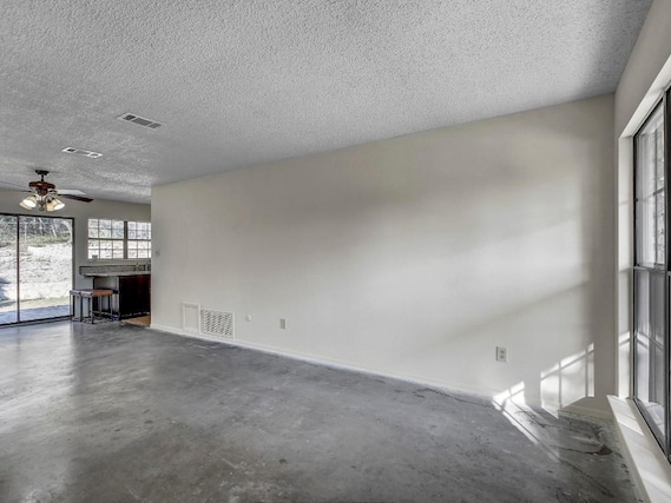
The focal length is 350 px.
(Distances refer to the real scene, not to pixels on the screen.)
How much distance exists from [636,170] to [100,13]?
11.7 feet

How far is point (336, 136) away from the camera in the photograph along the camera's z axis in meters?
3.73

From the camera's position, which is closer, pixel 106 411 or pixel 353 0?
pixel 353 0

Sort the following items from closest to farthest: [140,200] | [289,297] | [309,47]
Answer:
[309,47]
[289,297]
[140,200]

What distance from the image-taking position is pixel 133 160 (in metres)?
4.52

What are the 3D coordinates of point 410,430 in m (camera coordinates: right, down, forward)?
(0.57, 1.38, 2.69)

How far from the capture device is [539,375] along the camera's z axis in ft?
10.2

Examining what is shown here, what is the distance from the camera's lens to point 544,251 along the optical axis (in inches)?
122

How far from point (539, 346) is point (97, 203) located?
28.3 feet

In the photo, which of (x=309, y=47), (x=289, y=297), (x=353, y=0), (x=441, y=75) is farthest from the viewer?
(x=289, y=297)

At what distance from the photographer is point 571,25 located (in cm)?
197

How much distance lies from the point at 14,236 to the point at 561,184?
869 cm

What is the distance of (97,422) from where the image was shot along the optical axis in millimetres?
2704

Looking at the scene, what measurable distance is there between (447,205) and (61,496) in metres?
3.62

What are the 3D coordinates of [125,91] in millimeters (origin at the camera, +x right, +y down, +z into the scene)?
(-1592, -1215, 2555)

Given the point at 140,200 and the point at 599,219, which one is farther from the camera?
the point at 140,200

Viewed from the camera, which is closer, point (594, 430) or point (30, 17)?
point (30, 17)

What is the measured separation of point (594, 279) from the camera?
2.92m

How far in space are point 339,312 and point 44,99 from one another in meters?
3.42

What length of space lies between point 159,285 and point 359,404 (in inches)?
185

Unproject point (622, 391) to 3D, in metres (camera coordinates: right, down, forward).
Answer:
(2.11, 1.04, 2.66)

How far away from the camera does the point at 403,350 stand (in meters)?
3.76

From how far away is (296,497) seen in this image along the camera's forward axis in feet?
6.34
